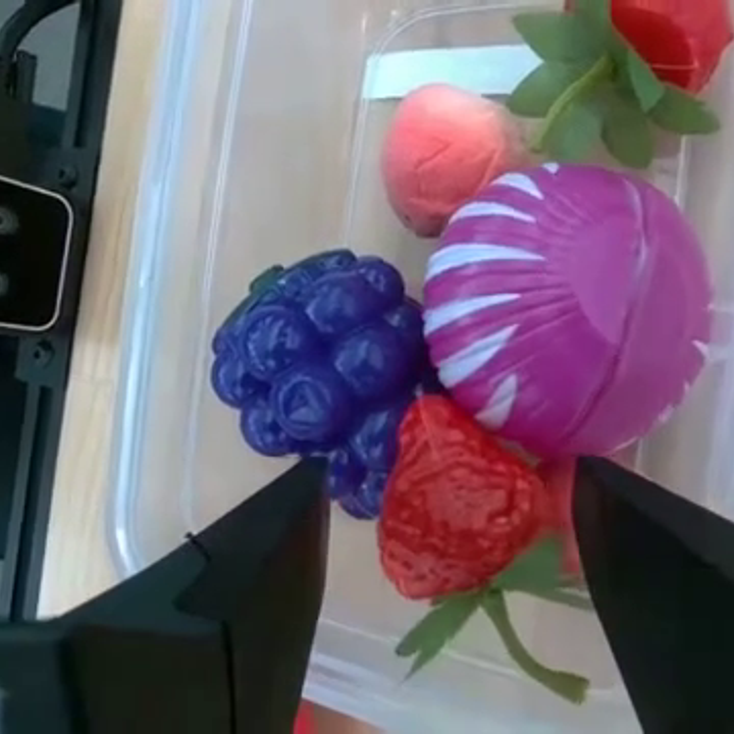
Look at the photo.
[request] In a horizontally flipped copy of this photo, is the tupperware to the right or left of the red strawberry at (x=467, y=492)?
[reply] right
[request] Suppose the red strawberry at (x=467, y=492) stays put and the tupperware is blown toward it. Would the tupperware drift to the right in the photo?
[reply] yes
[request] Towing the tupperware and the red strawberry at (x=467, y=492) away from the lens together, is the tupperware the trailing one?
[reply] no
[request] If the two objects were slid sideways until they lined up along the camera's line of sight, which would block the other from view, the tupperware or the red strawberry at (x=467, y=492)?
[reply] the red strawberry
